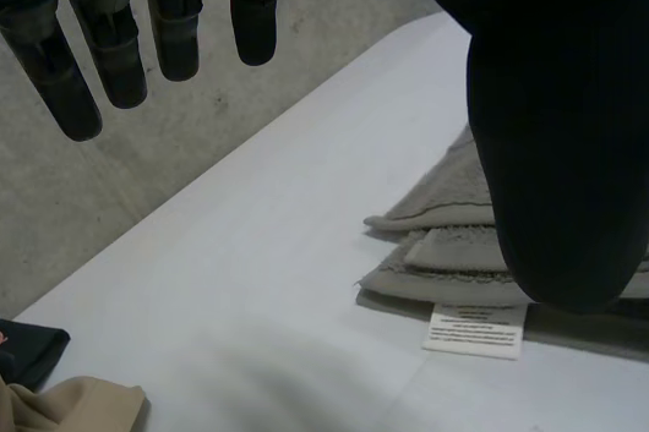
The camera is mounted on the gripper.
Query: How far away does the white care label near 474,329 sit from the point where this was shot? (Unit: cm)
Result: 23.1
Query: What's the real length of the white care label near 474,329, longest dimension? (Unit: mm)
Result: 44
